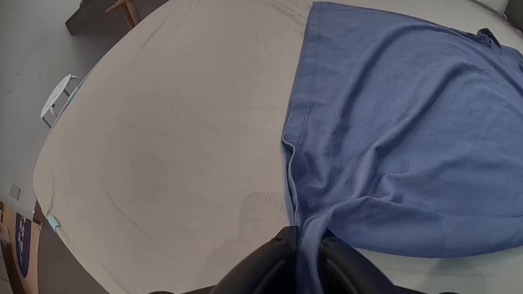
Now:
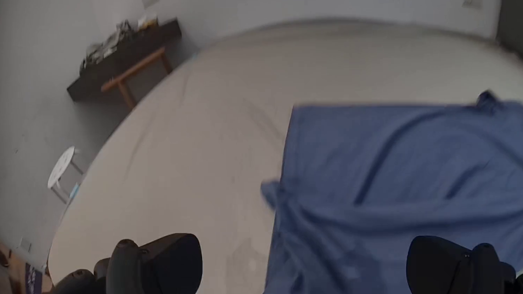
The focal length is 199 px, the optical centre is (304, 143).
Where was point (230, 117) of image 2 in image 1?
[252, 7]
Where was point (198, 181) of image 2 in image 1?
[220, 43]
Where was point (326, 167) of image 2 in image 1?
[345, 35]
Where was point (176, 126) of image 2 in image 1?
[194, 17]
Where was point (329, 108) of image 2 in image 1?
[346, 7]
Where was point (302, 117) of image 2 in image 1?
[322, 8]
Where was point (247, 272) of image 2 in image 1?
[270, 95]
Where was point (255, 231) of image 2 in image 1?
[279, 67]
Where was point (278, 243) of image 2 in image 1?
[303, 73]
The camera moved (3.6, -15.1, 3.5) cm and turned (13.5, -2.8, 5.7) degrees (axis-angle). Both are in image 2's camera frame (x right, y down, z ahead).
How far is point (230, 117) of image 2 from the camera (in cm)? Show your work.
Same point in image 1: (252, 7)
Lens distortion: too large to triangulate
Depth by eye: about 42.7 cm
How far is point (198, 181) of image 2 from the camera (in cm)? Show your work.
Same point in image 1: (220, 43)
Lens distortion: too large to triangulate
Depth by eye: about 30.4 cm
